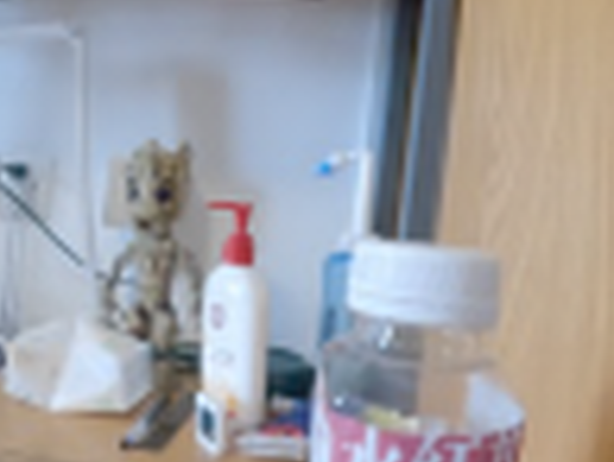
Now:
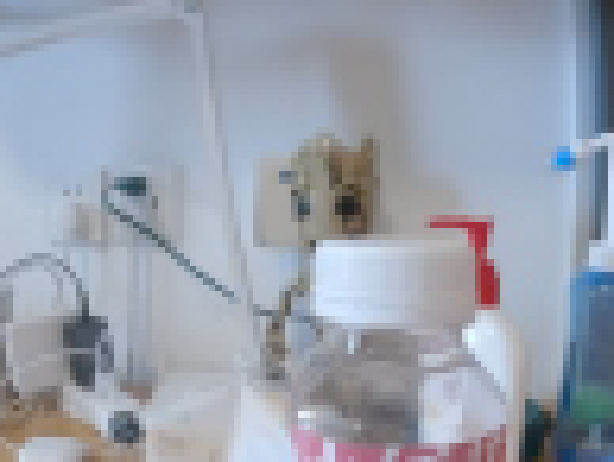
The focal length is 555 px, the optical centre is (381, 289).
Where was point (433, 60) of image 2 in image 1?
[256, 86]
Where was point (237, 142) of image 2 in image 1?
[99, 141]
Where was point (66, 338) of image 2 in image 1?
out of view
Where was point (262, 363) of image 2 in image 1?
[99, 315]
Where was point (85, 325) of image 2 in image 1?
out of view
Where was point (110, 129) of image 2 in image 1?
[5, 123]
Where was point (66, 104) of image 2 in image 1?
out of view
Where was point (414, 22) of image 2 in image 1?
[246, 55]
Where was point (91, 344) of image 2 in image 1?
out of view
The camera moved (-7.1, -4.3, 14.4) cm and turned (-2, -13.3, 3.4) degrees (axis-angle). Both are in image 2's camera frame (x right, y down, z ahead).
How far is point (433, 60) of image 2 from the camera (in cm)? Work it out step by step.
Match in image 1: (256, 86)
Lens distortion: too large to triangulate
Estimated depth ≈ 51.4 cm
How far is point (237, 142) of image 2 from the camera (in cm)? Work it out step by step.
Match in image 1: (99, 141)
Lens distortion: too large to triangulate
Estimated depth ≈ 53.5 cm
